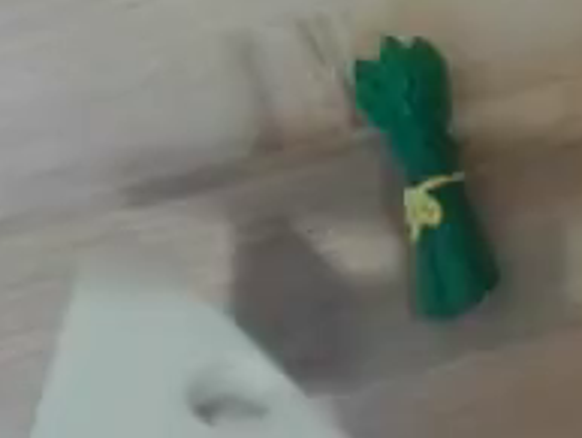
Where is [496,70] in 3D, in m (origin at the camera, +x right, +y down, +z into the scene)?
(0.078, -0.056, 0.408)

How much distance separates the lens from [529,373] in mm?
406

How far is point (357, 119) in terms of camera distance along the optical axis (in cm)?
40.9

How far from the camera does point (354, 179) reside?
0.409 m

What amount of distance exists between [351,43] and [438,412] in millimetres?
140

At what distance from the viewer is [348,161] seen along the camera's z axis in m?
0.409

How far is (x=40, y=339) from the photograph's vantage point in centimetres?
41.2

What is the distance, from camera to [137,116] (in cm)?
41.2

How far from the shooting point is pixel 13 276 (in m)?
0.413

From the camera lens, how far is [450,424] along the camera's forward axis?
40.6 cm

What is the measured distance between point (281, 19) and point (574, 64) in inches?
4.42

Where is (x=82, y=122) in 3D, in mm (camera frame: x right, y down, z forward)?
(-77, -36, 413)

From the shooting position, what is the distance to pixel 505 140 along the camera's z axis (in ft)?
1.336

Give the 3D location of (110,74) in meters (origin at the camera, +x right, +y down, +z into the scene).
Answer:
(-0.067, -0.054, 0.413)
